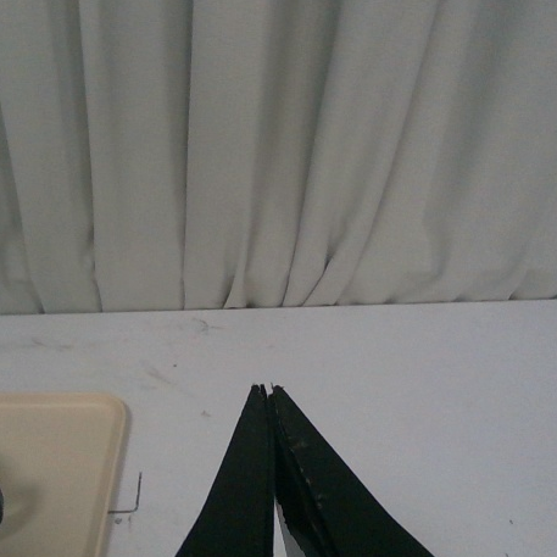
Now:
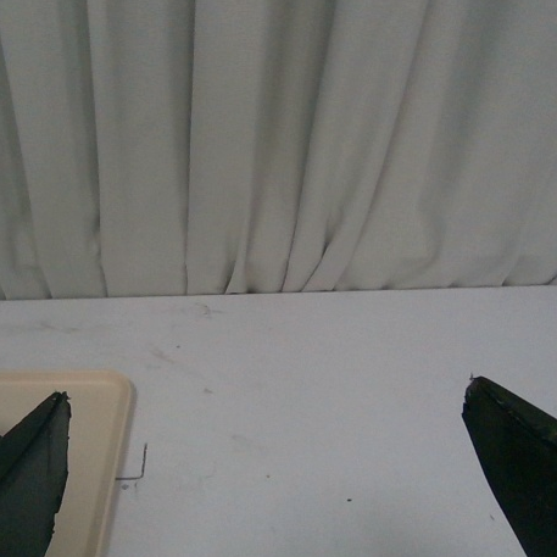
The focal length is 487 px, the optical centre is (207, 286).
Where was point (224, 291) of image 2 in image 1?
[223, 306]
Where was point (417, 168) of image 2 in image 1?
[423, 181]
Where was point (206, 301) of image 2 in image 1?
[204, 316]
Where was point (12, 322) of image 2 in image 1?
[3, 339]
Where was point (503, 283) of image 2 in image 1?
[511, 297]
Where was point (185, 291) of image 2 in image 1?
[183, 306]
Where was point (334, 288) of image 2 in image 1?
[336, 302]
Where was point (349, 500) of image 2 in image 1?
hidden
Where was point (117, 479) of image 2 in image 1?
[110, 513]
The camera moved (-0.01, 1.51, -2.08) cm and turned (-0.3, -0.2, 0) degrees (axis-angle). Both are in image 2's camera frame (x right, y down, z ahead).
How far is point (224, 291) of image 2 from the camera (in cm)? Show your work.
In image 1: (223, 306)
Lens distortion: small
Corrected for the turn = (223, 306) rotated by (0.3, 0.2, 0) degrees = (225, 303)
Shift in y = 303 - 291 = 12 px
Pixels from centre = 303 - 286 = 17 px
Depth = (focal length * move down - pixels from centre * move ahead) / shift = (487 * 1.51 - 17 * (-2.08)) / 12 = (735.37 - (-35.36)) / 12 = 770.73 / 12 = 64.2 cm
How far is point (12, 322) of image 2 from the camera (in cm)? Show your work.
In image 1: (3, 339)
Lens distortion: small
Corrected for the turn = (3, 339) rotated by (0.3, 0.2, 0) degrees = (5, 336)
Shift in y = 336 - 322 = 14 px
Pixels from centre = 336 - 286 = 50 px
Depth = (focal length * move down - pixels from centre * move ahead) / shift = (487 * 1.51 - 50 * (-2.08)) / 14 = (735.37 - (-104)) / 14 = 839.37 / 14 = 60.0 cm
